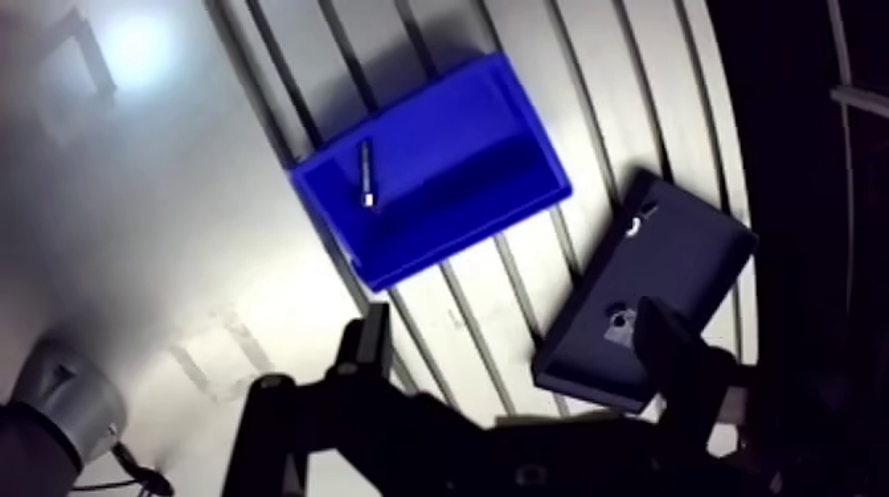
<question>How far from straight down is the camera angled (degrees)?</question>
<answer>25 degrees</answer>
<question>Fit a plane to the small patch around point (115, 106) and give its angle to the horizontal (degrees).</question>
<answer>0 degrees</answer>
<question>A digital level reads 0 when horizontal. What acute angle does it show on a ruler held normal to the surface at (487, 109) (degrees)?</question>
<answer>88 degrees</answer>
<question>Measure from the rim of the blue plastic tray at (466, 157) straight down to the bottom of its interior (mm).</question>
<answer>69 millimeters</answer>
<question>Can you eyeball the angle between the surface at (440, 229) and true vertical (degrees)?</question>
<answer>3 degrees</answer>
